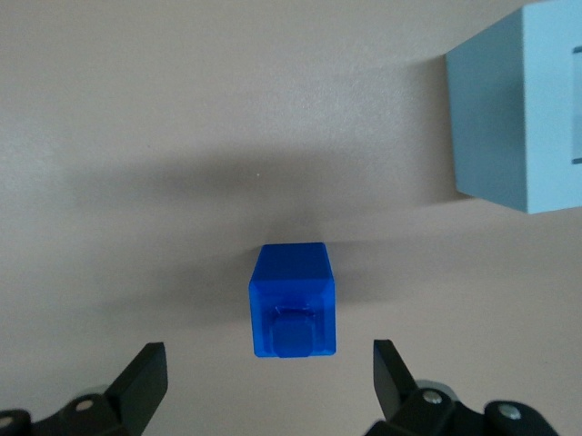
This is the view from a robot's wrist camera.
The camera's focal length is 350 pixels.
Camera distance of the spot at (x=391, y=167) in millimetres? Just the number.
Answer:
241
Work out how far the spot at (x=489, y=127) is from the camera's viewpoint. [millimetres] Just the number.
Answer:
184
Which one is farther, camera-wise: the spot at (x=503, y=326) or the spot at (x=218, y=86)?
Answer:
spot at (x=503, y=326)
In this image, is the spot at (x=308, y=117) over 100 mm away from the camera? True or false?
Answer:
true
